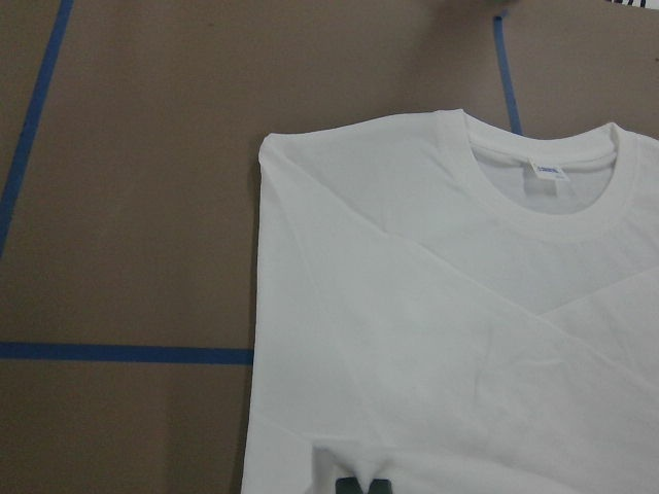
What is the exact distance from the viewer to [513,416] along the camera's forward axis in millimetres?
326

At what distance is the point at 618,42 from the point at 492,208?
0.923 feet

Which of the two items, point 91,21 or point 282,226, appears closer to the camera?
point 282,226

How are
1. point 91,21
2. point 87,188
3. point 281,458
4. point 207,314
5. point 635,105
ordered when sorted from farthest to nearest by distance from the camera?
point 635,105, point 91,21, point 87,188, point 207,314, point 281,458

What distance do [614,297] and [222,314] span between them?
11.89 inches

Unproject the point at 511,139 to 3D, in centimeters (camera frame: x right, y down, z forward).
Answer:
(16.2, -9.9, 42.8)

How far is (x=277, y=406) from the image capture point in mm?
301

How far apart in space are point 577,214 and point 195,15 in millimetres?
373

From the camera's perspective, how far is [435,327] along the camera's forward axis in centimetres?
34.2

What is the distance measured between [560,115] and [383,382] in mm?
311

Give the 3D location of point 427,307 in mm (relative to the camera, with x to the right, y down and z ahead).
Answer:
(71, 42, 348)

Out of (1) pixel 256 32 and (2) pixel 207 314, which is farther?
(1) pixel 256 32

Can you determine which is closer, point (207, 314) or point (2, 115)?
point (207, 314)

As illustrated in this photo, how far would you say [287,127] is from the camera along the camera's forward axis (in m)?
0.392

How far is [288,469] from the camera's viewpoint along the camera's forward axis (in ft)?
0.943

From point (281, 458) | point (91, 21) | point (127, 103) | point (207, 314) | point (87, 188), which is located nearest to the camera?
point (281, 458)

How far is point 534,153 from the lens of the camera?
426mm

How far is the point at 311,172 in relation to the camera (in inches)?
14.84

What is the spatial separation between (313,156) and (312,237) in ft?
0.232

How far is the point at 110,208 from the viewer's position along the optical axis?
338 millimetres

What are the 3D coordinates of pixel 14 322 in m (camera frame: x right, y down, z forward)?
(-0.196, 0.045, 0.297)

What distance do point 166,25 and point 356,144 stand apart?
0.196m

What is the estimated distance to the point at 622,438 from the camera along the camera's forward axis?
1.087 feet
